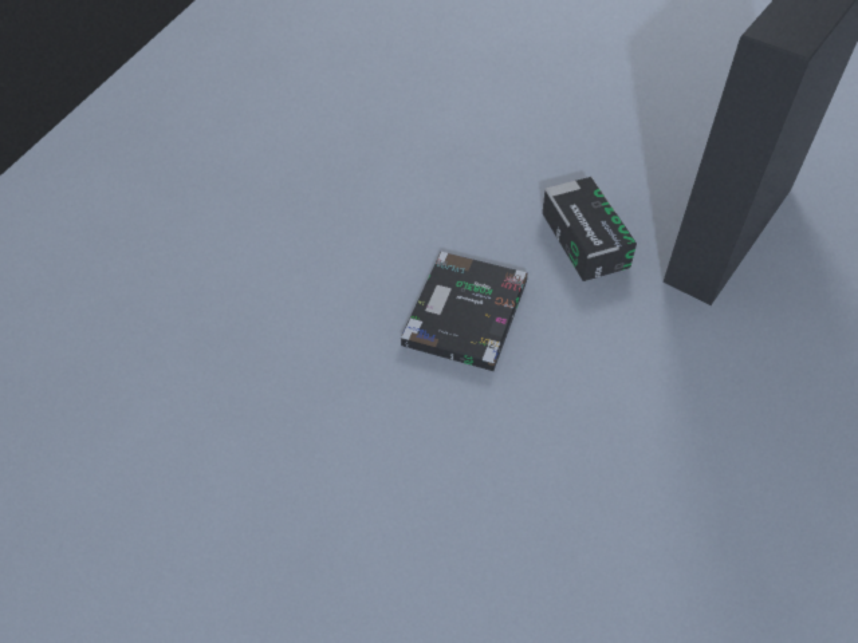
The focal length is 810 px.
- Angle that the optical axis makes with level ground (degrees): 53°
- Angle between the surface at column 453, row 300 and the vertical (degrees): 90°
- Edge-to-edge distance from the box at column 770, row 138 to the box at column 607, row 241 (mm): 19 millimeters
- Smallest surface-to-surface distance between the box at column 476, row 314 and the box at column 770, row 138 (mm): 72 millimeters
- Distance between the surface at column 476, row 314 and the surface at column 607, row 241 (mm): 79 millimeters
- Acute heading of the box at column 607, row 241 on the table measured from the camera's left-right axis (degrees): 71°
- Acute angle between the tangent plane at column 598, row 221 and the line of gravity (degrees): 90°
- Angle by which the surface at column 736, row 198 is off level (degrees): 90°
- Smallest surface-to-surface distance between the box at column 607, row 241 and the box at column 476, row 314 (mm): 28 millimeters
